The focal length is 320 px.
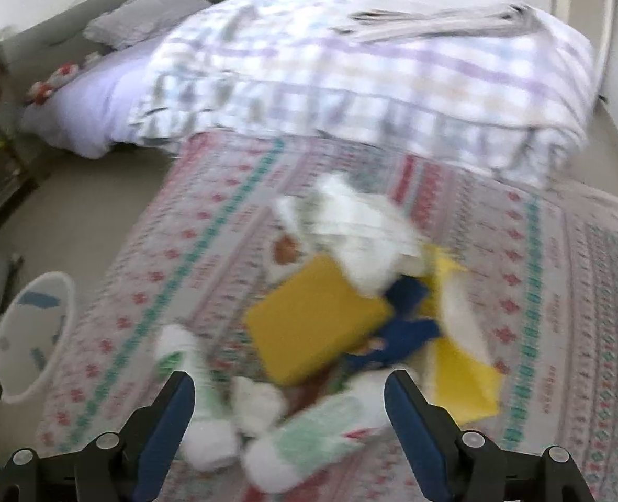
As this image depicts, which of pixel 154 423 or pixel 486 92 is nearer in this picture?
pixel 154 423

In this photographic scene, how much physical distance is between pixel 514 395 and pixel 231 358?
0.215m

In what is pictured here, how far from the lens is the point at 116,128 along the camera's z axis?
0.699 m

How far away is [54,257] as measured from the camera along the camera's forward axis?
81.1cm

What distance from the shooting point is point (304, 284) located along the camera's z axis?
0.206 m

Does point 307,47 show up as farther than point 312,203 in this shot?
Yes

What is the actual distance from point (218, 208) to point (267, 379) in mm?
197

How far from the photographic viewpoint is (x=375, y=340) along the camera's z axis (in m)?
0.198

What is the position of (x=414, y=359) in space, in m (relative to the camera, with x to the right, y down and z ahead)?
(0.072, 0.071, 0.199)

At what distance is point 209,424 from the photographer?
16.6 cm

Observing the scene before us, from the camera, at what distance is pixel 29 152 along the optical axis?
3.752ft

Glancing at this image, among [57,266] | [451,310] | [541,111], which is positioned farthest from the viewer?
[57,266]

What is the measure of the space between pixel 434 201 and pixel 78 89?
1083mm

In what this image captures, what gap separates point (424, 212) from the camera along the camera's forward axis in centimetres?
30.1

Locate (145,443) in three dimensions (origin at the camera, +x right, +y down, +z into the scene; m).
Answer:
(-0.041, 0.047, 0.063)

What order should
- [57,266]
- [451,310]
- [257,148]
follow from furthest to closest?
1. [57,266]
2. [257,148]
3. [451,310]

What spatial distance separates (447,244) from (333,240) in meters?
0.152

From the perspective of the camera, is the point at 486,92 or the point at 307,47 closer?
the point at 486,92

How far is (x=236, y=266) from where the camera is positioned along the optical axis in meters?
0.284

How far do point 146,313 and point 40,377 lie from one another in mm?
150

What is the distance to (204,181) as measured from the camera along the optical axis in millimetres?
373

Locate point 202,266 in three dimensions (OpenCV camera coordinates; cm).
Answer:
(-9.9, 1.3, 28.9)

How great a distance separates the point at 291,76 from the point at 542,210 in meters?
0.316
